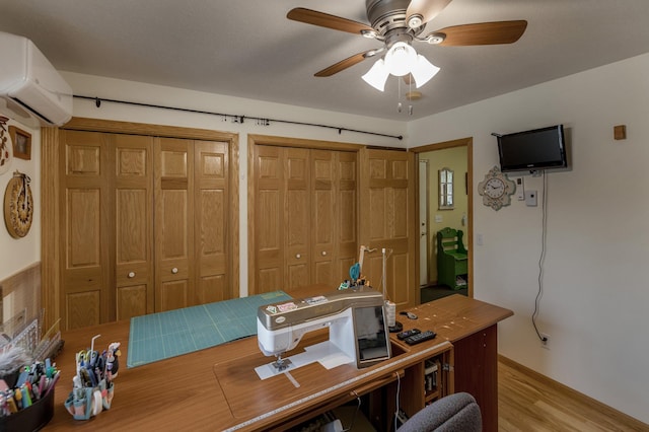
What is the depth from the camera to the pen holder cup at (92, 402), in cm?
92.0
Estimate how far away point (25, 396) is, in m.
0.844
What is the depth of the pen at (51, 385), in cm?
91.6
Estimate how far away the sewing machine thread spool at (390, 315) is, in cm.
150.5
